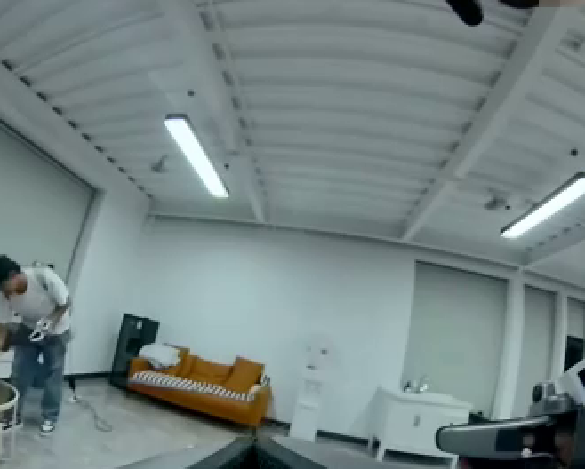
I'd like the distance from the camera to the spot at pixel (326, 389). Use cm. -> 296.6 centimetres.
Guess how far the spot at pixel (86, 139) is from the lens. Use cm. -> Approximately 268.1 centimetres.
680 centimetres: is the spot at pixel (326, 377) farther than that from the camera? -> no
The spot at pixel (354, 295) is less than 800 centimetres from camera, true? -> yes
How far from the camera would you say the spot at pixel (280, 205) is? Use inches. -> Depth: 146.0 inches.
